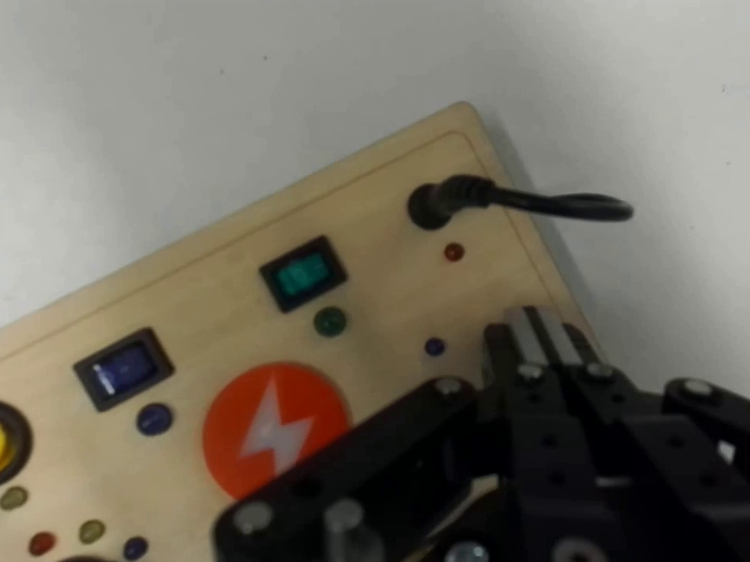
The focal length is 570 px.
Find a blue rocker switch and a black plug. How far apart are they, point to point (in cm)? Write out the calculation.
Blue rocker switch: at (123, 370), depth ≈ 15.2 cm
Black plug: at (433, 204), depth ≈ 16.1 cm
Gap across the image ≈ 9.4 cm
Depth gap = 16.1 − 15.2 = 0.9 cm
Distance = √(gap across the image² + depth gap²) = √(9.4² + 0.9²) = 9.4 cm
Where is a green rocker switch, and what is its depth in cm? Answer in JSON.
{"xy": [303, 274], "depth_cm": 16.1}
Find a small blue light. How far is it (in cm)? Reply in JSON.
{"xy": [433, 347], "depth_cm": 16.6}
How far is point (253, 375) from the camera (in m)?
0.157
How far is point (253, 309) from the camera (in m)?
0.159
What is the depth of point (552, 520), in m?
0.078
